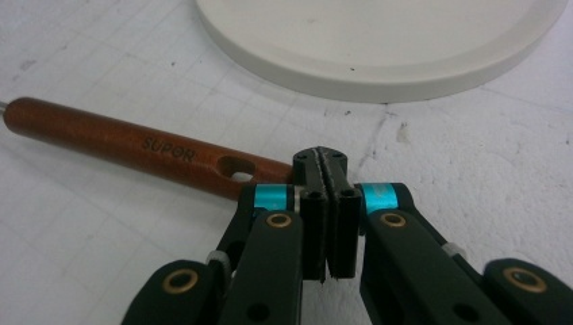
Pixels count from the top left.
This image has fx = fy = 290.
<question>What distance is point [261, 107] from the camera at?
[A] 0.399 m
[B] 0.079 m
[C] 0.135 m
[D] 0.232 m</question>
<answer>[C] 0.135 m</answer>
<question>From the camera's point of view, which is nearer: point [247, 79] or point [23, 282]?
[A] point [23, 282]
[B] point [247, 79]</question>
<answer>[A] point [23, 282]</answer>
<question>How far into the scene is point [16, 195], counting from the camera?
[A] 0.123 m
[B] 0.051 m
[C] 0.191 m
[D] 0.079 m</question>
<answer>[A] 0.123 m</answer>
